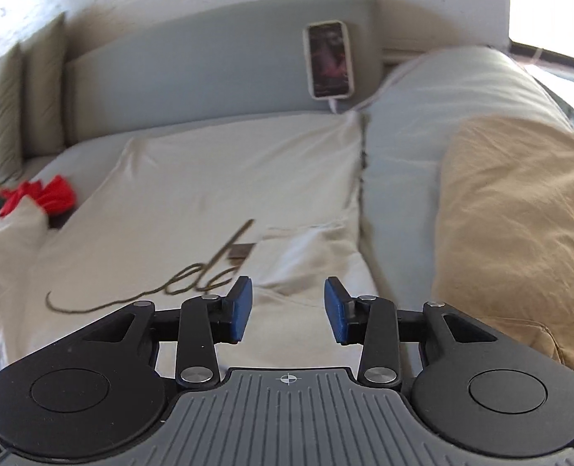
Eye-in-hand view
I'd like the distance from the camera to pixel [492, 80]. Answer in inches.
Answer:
approximately 13.3 inches
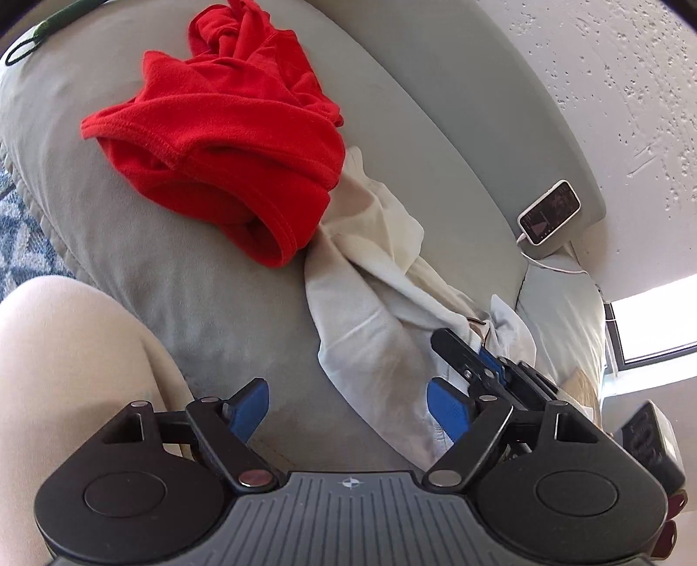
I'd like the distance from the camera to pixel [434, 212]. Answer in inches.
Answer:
approximately 17.0 inches
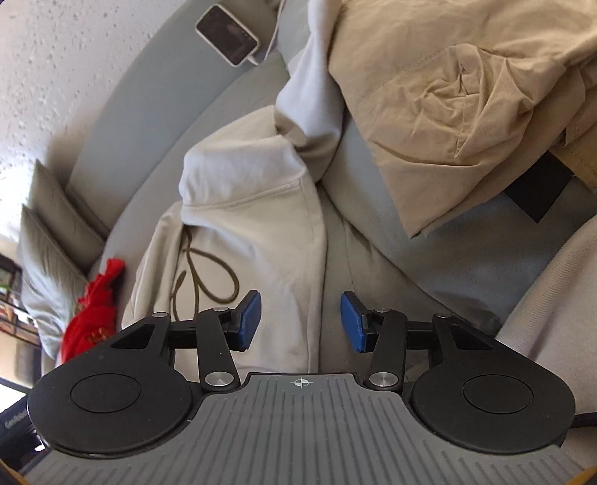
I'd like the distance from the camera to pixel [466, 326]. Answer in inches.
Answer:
approximately 3.1 inches
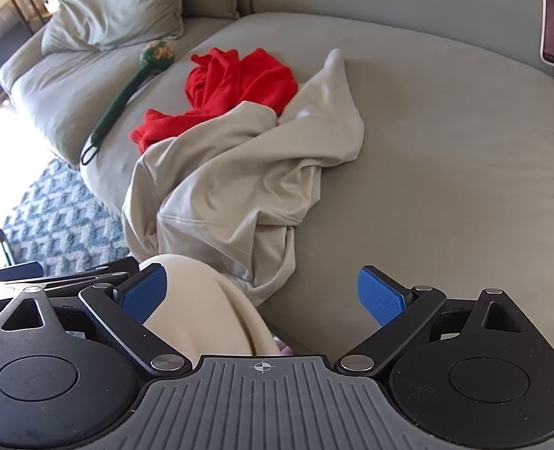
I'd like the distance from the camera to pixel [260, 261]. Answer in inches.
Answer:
approximately 11.8 inches
